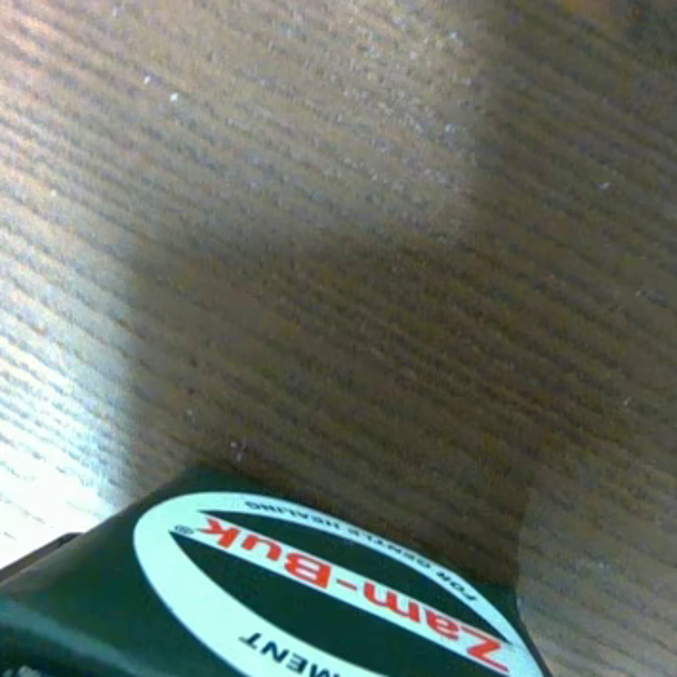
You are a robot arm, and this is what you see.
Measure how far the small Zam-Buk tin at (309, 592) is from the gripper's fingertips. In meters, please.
0.019 m
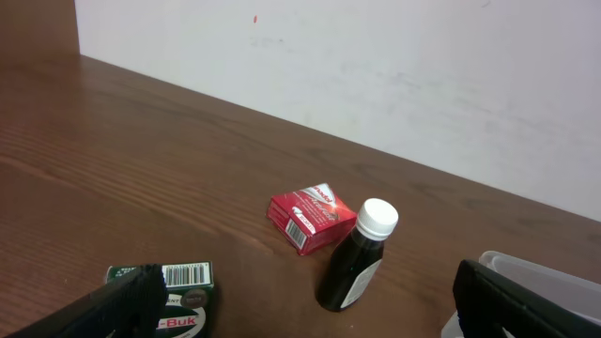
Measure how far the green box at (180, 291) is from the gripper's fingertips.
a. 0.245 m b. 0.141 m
b. 0.141 m
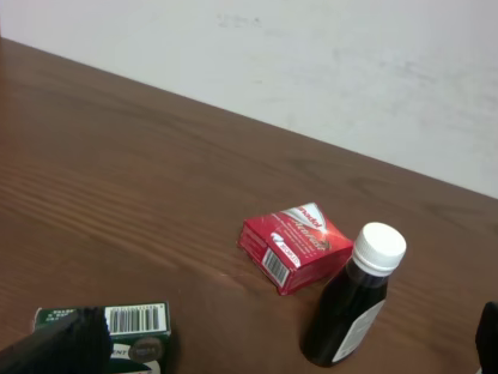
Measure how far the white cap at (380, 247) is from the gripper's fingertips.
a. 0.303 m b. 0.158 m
b. 0.158 m
